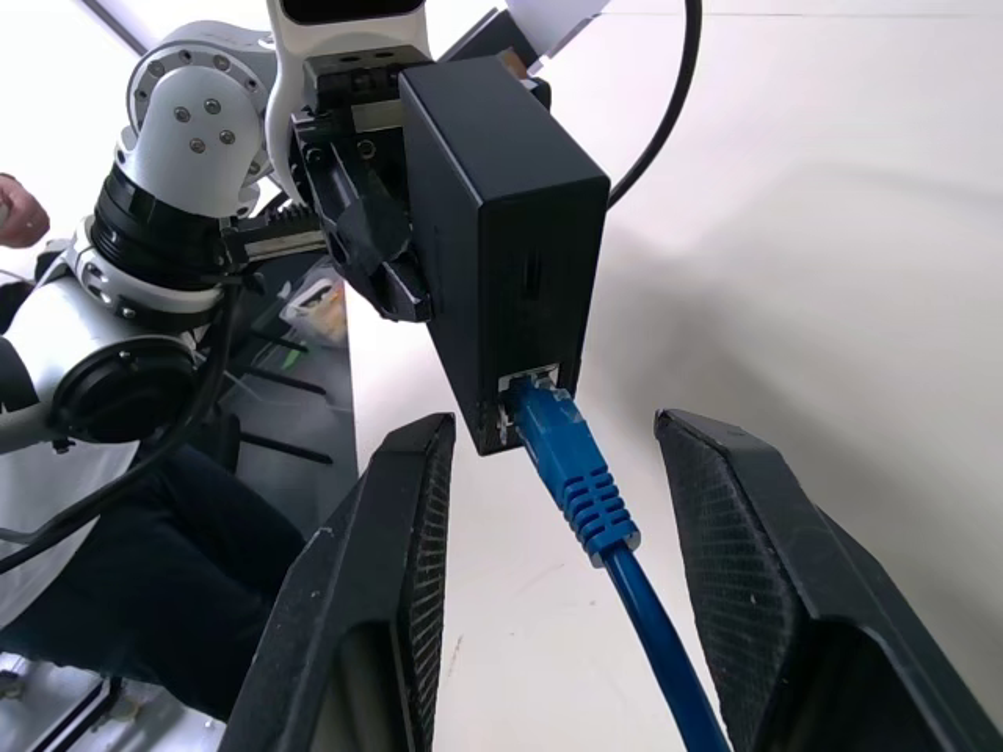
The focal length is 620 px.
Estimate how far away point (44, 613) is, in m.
0.719
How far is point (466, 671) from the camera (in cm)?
22.2
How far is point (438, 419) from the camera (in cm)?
9.1
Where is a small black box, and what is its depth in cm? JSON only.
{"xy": [510, 199], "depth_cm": 9.1}
